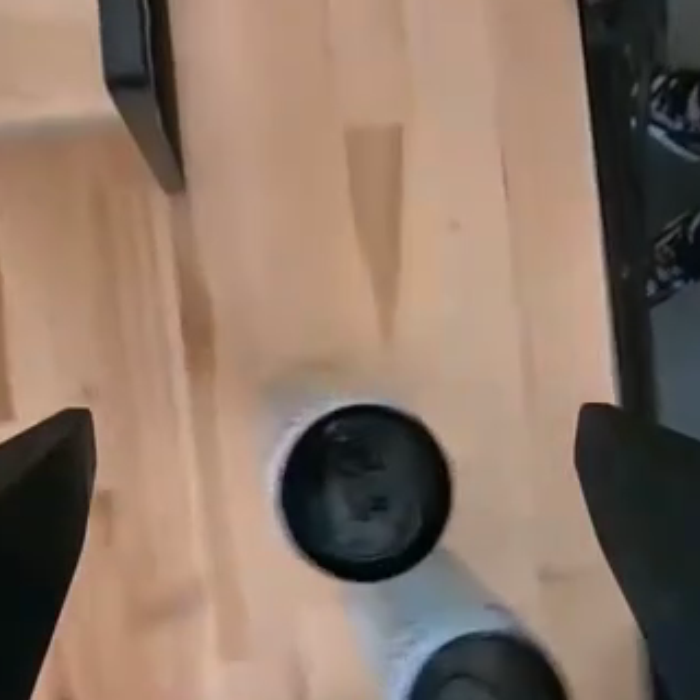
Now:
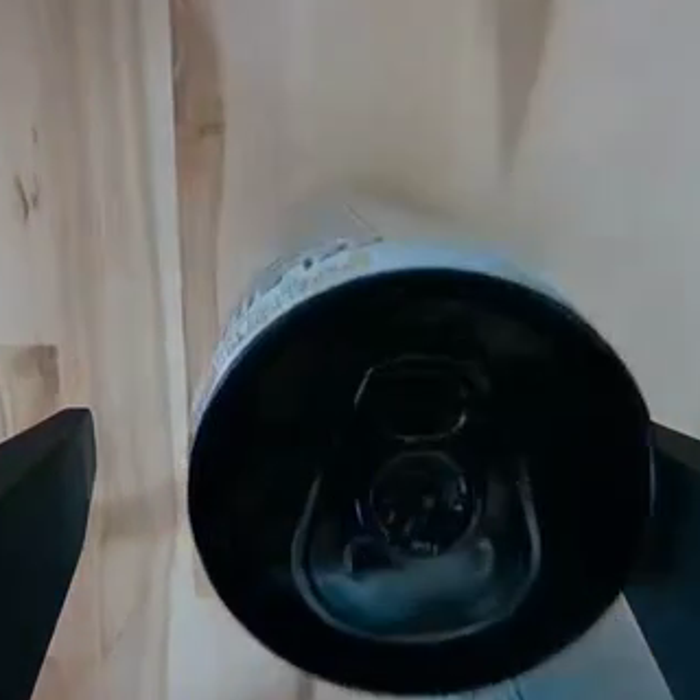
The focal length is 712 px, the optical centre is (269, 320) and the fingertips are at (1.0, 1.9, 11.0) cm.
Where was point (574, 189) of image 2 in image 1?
[429, 350]
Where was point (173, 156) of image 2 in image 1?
[184, 362]
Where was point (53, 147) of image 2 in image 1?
[106, 363]
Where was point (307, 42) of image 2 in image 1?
[261, 289]
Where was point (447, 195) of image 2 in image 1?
[356, 363]
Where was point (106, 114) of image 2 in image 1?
[139, 341]
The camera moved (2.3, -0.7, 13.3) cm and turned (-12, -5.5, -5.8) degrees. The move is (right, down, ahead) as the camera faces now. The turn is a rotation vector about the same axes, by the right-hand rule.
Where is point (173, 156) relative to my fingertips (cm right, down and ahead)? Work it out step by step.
In image 1: (184, 362)
Lens distortion: small
Without the rotation = (184, 362) rotated by (12, 5.5, 5.8) degrees = (256, 207)
Shift in x = 256 - 173 = 83 px
Pixels from centre = 256 - 269 = -13 px
Depth = (focal length * move right - pixels from centre * move ahead) / shift = (712 * 2.3 - (-13) * 13.3) / 83 = (1637.6 - (-172.9)) / 83 = 1810.5 / 83 = 21.8 cm
Right of the camera = (x - centre x) * depth / focal length = (173 - 269) * 21.8 / 712 = -2.9 cm
Down from the camera = (y - centre y) * depth / focal length = (156 - 320) * 21.8 / 712 = -5.0 cm
Offset = (right, down, depth) - fingertips = (-2.9, -5.0, 21.8) - (1.0, 1.9, 11.0) = (-3.9, -6.9, 10.8) cm
Between the fingers? no
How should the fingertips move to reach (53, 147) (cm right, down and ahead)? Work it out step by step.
In image 1: (106, 363)
Lens distortion: small
Without the rotation = (106, 363) rotated by (12, 5.5, 5.8) degrees = (179, 200)
Shift in x = 179 - 53 = 126 px
Pixels from centre = 179 - 269 = -90 px
Depth = (focal length * move right - pixels from centre * move ahead) / shift = (712 * 2.3 - (-90) * 13.3) / 126 = (1637.6 - (-1197)) / 126 = 2834.6 / 126 = 22.5 cm
Right of the camera = (x - centre x) * depth / focal length = (53 - 269) * 22.5 / 712 = -6.8 cm
Down from the camera = (y - centre y) * depth / focal length = (147 - 320) * 22.5 / 712 = -5.5 cm
Offset = (right, down, depth) - fingertips = (-6.8, -5.5, 22.5) - (1.0, 1.9, 11.0) = (-7.8, -7.4, 11.5) cm
Between the fingers? no
